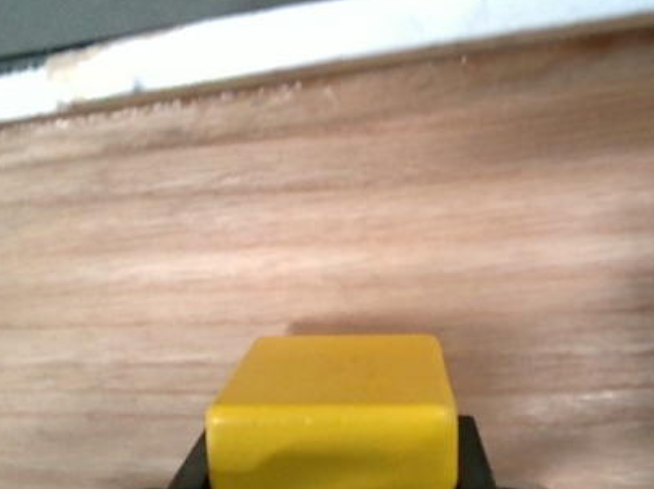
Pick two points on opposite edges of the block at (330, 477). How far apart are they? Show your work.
Real size: about 4.7 cm
Edges: (209, 477), (457, 477)
Apparent size = 457 - 209 = 248 px
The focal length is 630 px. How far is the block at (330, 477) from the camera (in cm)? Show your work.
Distance = focal length * real size / apparent size = 630 * 4.7 / 248 = 11.9 cm
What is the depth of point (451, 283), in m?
0.173
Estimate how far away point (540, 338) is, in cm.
17.4
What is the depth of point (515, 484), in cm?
17.4
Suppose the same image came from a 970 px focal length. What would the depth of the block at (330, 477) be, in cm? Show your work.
Distance = focal length * real size / apparent size = 970 * 4.7 / 248 = 18.4 cm
